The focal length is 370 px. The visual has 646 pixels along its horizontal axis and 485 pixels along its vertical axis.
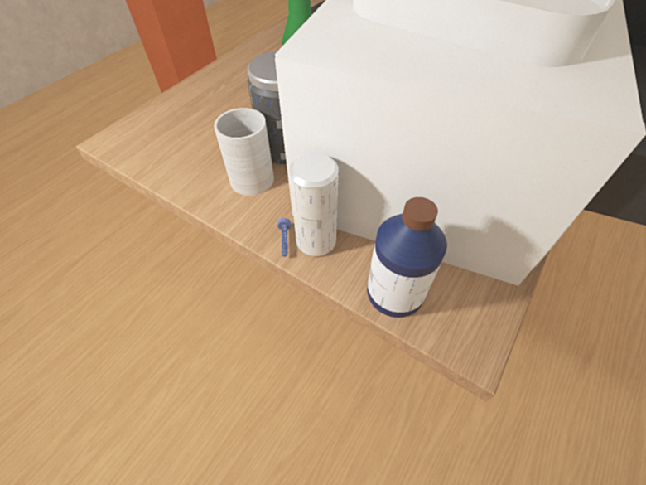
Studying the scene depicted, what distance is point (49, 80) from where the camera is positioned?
2.174 m

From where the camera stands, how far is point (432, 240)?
345mm

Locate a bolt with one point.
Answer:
(284, 229)

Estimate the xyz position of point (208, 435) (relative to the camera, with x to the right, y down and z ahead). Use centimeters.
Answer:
(-33.4, 56.2, 107.6)

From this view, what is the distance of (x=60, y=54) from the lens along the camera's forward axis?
2157 millimetres

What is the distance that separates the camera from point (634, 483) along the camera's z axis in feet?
3.285

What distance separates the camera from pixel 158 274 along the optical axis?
1403mm

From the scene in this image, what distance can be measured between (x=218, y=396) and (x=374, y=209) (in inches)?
37.06

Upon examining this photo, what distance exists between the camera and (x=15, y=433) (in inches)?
42.60

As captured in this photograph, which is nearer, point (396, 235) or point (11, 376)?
point (396, 235)

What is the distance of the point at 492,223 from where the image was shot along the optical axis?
0.399m

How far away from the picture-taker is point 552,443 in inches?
41.71

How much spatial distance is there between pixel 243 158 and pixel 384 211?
20.1 centimetres

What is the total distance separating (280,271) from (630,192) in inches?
14.88

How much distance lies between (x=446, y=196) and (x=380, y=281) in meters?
0.115

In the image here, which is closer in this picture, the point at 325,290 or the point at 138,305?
the point at 325,290

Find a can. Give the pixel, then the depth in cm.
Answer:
(315, 202), 39.9 cm

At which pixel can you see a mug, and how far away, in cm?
[245, 151], 48.7 cm

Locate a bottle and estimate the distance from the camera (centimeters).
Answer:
(406, 259), 34.8 centimeters

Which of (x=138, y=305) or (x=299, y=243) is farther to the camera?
(x=138, y=305)

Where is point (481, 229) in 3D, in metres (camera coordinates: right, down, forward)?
(0.176, -0.015, 0.411)
